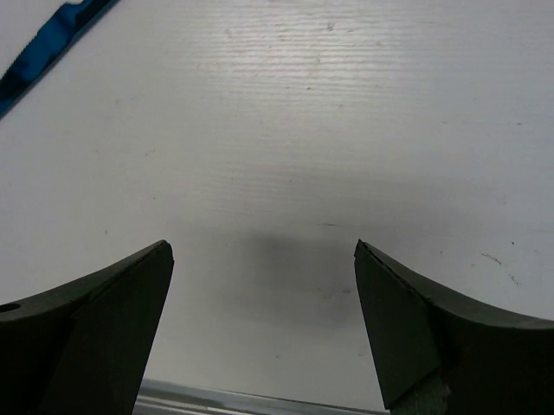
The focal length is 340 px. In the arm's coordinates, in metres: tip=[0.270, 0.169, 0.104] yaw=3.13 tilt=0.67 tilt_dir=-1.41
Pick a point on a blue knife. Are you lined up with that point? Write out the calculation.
Blue knife: pixel (72, 21)
Spot straight below the gripper: (286, 206)
Offset right in the picture ≈ -0.144 m
Offset up in the picture ≈ 0.122 m
Picture right, in the arm's axes = (cos(yaw), sin(yaw)) = (cos(3.13), sin(3.13)) = (-1.000, 0.012)
Picture up, in the arm's axes = (-sin(yaw), cos(yaw)) = (-0.012, -1.000)
Move = offset right × picture right + offset up × picture up = -0.144 × (-1.000, 0.012) + 0.122 × (-0.012, -1.000) = (0.143, -0.124) m
New position = tip + move = (0.270, 0.169) + (0.143, -0.124) = (0.413, 0.045) m
Distance to move = √(0.143² + (-0.124)²) = 0.189 m
Lined up (within 0.02 m)? 0.189 ≥ 0.02, so no
